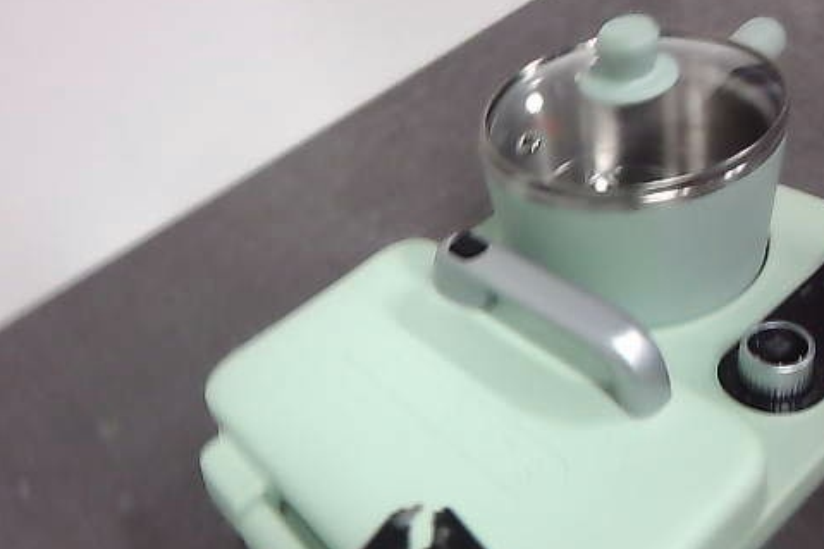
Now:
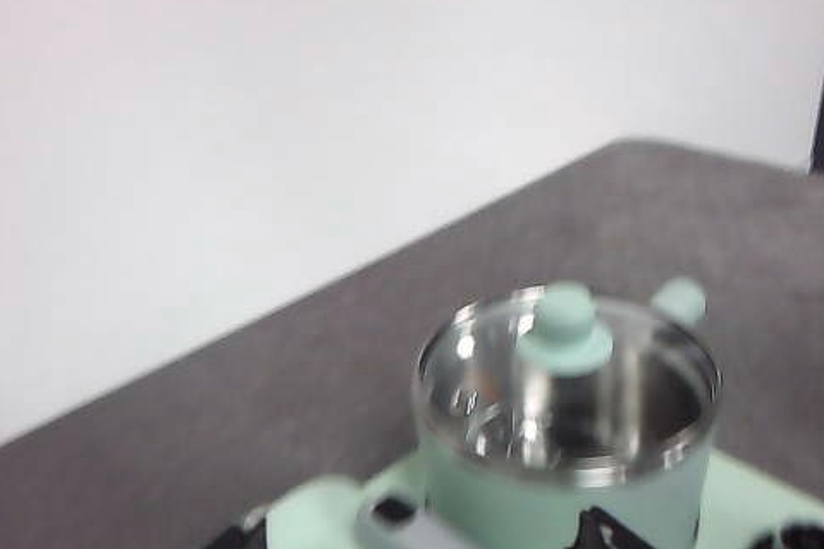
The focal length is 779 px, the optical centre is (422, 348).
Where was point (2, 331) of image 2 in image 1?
[105, 145]
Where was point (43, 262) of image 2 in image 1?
[131, 74]
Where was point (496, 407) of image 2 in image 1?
[567, 164]
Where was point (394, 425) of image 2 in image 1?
[472, 207]
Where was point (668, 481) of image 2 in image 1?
[731, 193]
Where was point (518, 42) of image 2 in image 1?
out of view
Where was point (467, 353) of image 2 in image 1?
[535, 108]
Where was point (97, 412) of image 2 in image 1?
[199, 219]
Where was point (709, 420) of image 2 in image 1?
[775, 134]
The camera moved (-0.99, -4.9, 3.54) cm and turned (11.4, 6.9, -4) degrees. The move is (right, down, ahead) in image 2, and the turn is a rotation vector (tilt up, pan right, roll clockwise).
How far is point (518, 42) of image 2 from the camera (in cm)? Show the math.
Match in image 1: out of view, so can't triangulate
Depth ≈ 88.9 cm
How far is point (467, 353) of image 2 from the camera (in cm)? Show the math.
Match in image 1: (535, 108)
Lens distortion: small
Without the rotation = (535, 108) rotated by (-11.4, -6.9, 4) degrees = (448, 276)
Disparity in y = 276 − 353 = -77 px
Pixels from centre = 276 − 348 = -72 px
Depth = (focal length × move down − pixels from centre × move ahead) ÷ disparity = (779 × (-4.9) − (-72) × 3.54) ÷ (-77) = (-3817.1 − (-254.88)) ÷ (-77) = -3562.22 ÷ (-77) = 46.3 cm
